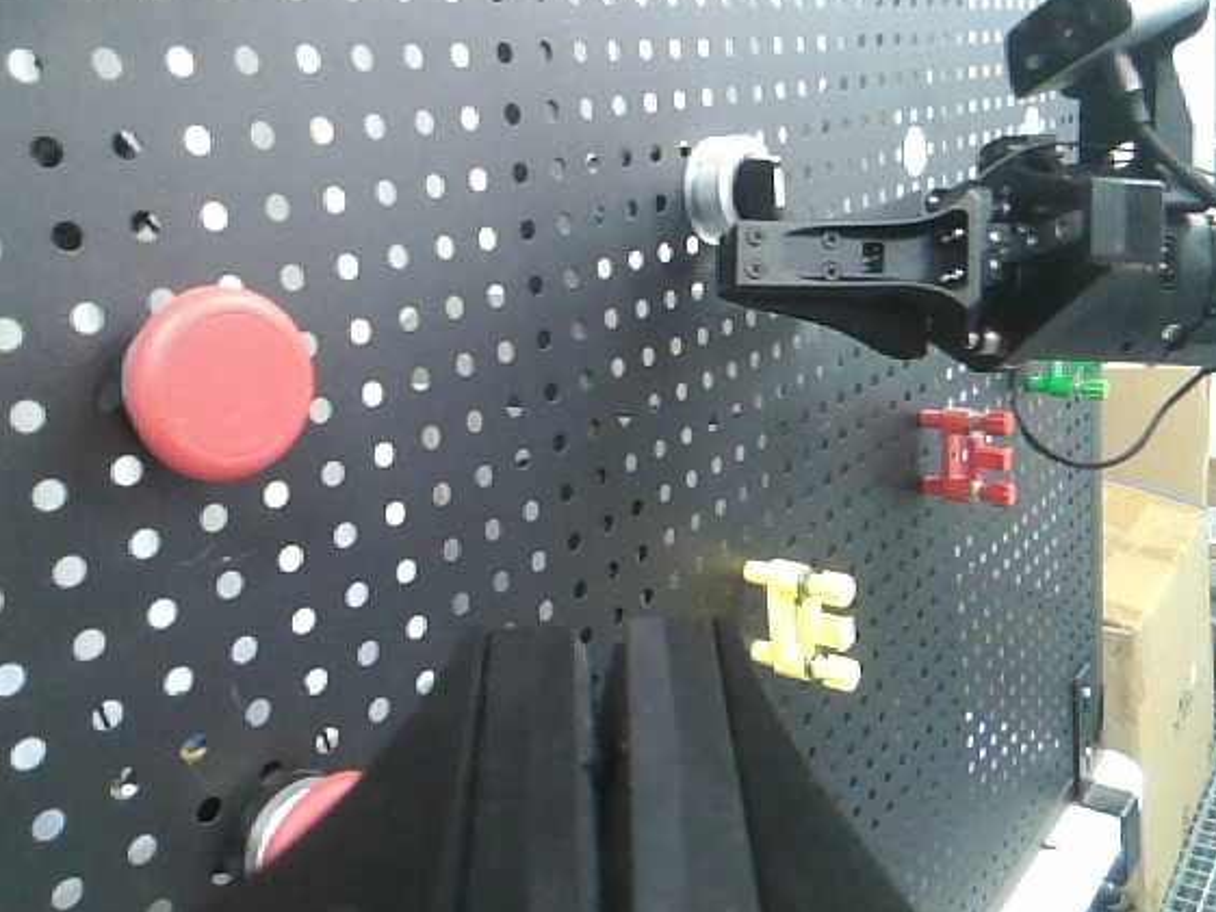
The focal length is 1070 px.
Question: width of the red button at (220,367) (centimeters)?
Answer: My estimate is 3.8 centimeters.

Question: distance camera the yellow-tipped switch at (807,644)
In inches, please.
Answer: Roughly 14.8 inches from the viewpoint.

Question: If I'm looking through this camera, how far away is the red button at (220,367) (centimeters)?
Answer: Roughly 21.0 centimeters.

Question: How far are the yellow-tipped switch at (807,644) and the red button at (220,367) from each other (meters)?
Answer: 0.239 meters

